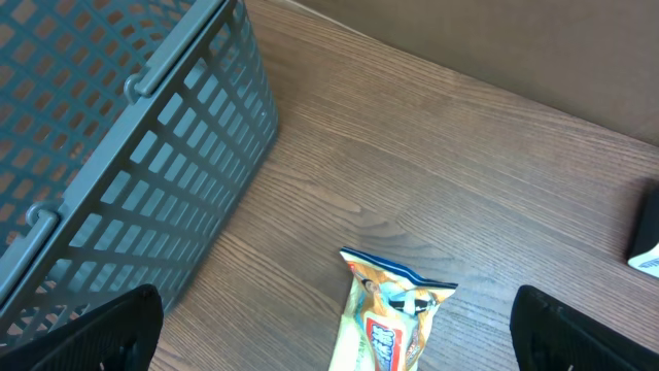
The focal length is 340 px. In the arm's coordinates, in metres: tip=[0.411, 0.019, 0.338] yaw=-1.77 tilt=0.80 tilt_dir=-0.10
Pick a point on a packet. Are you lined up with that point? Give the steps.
Packet: pixel (394, 298)
Where the gripper would land if it went straight down: (357, 305)
Gap right in the picture ≈ 0.045 m
Gap up in the picture ≈ 0.009 m
Picture right, in the arm's axes = (cos(yaw), sin(yaw)) = (cos(-1.77), sin(-1.77)) = (-0.198, -0.980)
Picture up, in the arm's axes = (-sin(yaw), cos(yaw)) = (0.980, -0.198)
Move = gap right × picture right + gap up × picture up = 0.045 × (-0.198, -0.980) + 0.009 × (0.980, -0.198) = (0.000, -0.046) m
Target = tip + move = (0.411, 0.019) + (0.000, -0.046) = (0.411, -0.027) m
Length of the move = √(0.000² + (-0.046)²) = 0.046 m
Lined up (within 0.02 m)? 0.046 ≥ 0.02, so no
